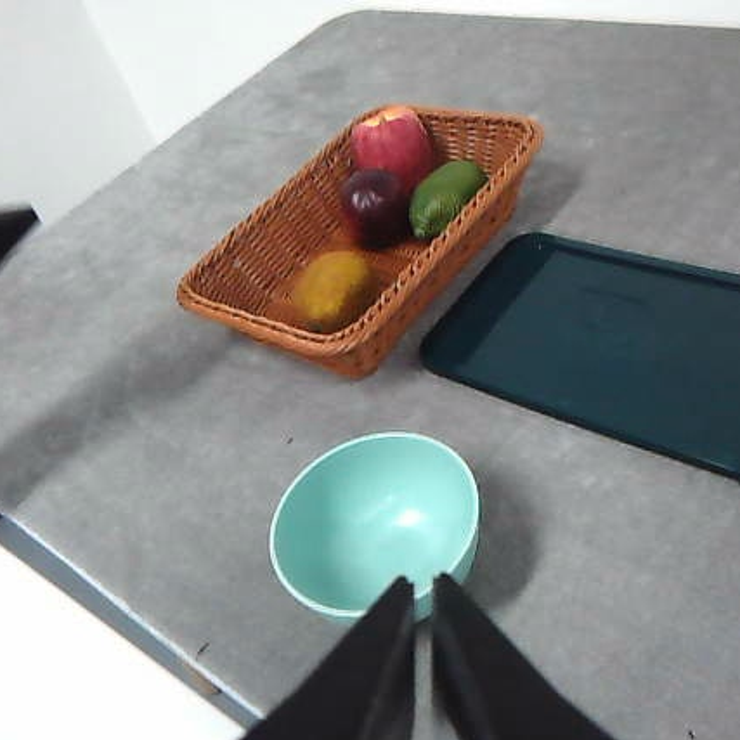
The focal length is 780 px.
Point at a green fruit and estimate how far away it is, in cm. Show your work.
Position in the image: (447, 196)
Opposite edges: (411, 229), (472, 162)
Size in pixels = √((472 − 411)² + (229 − 162)²) = 91 px
True size ≈ 7.3 cm
Depth = focal length × true size ÷ size in pixels = 780 × 7.3 ÷ 91 = 62.6 cm
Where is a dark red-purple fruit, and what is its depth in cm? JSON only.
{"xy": [370, 203], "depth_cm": 63.2}
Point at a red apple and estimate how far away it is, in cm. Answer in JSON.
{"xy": [394, 137], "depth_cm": 66.4}
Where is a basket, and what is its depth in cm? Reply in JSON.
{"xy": [241, 278], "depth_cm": 65.1}
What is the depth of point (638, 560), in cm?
43.4
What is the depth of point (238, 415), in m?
0.593
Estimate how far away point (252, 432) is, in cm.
57.6
